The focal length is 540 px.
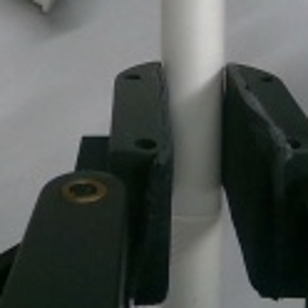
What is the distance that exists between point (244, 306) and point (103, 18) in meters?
0.12

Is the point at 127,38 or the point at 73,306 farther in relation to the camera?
the point at 127,38

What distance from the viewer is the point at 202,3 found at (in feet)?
0.29

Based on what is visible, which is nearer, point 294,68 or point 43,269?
point 43,269

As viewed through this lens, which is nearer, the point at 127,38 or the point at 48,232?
the point at 48,232

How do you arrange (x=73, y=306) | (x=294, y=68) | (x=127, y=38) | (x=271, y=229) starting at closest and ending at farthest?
(x=73, y=306)
(x=271, y=229)
(x=127, y=38)
(x=294, y=68)

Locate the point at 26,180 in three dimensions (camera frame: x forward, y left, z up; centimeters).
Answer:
(16.8, 3.9, -0.8)

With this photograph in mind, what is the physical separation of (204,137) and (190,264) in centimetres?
2.4

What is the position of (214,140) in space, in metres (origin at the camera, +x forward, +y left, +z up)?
(0.102, -0.012, 0.003)

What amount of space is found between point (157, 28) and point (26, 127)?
0.257 ft

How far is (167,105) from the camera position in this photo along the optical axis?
0.321 feet

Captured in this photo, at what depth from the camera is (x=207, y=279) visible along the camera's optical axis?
0.343ft

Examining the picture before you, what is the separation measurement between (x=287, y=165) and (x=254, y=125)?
1.1 cm

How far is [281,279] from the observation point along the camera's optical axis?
8.5 cm

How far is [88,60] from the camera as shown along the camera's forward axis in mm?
199

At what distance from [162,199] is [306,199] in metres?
0.02

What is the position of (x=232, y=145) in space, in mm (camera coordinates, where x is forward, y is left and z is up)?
(98, -14, 2)

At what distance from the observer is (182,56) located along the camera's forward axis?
93 mm

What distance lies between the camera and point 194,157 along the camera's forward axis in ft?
0.33

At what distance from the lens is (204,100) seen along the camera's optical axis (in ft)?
0.33

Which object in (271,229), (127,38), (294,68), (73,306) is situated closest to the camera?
(73,306)

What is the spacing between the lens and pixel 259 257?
88mm
